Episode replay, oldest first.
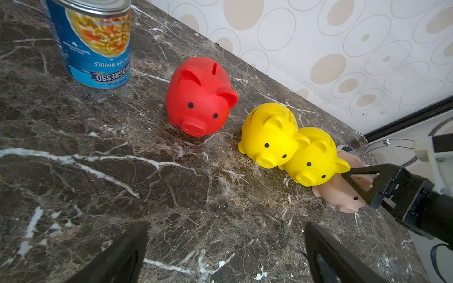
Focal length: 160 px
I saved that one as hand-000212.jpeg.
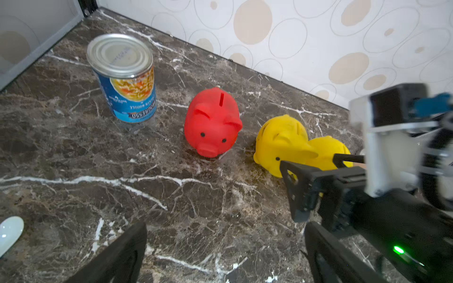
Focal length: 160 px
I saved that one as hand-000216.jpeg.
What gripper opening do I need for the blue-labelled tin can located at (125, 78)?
About 8 centimeters
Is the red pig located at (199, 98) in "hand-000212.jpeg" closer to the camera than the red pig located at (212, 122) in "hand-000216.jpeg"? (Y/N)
Y
